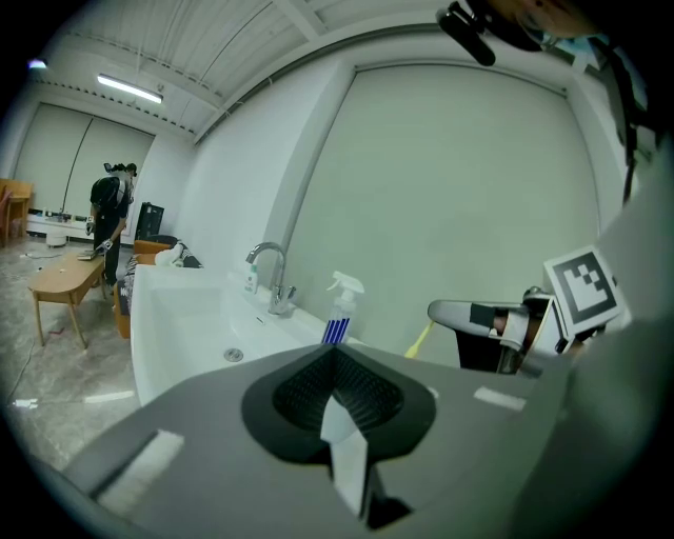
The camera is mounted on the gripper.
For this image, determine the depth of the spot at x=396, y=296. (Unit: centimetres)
60.5 centimetres.
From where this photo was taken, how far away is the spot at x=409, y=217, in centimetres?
59.7 centimetres.
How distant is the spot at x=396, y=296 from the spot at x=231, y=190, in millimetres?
1308 millimetres.
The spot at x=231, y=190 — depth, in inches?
39.2 inches.
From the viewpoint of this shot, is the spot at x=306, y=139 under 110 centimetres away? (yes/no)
Yes.
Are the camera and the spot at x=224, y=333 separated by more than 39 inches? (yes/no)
No.
